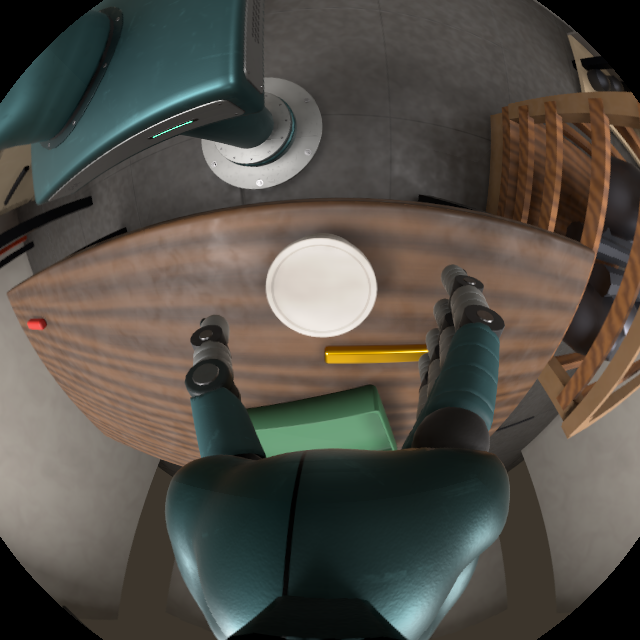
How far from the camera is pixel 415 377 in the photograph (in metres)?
0.313

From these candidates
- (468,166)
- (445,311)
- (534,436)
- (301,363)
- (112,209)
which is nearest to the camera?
(445,311)

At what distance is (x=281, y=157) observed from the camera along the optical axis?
0.703m

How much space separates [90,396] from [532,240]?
3.679ft

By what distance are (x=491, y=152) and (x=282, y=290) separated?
44.23 inches

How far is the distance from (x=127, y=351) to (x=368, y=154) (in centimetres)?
95.9

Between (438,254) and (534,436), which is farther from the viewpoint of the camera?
(534,436)

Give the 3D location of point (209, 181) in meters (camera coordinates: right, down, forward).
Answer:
(-0.466, -0.584, 0.784)

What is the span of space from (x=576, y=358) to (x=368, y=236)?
3.428 ft

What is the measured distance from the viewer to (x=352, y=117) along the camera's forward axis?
2.082 feet

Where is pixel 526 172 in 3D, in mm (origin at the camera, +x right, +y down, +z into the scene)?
(710, -507, 455)

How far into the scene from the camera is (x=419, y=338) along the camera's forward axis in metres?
0.272

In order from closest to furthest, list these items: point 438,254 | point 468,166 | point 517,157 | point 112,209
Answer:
point 438,254, point 517,157, point 468,166, point 112,209

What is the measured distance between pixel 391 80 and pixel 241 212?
3.091 feet

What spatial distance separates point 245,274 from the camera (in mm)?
234

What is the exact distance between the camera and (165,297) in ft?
0.830

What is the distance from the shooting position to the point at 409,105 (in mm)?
577

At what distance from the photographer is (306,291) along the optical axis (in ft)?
0.638

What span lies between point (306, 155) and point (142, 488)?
4.557 m

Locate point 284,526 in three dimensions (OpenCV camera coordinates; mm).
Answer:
(-5, 27, 22)

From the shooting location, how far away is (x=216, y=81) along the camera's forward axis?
82 millimetres

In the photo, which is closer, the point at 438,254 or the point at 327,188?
the point at 438,254

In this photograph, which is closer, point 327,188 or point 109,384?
point 109,384
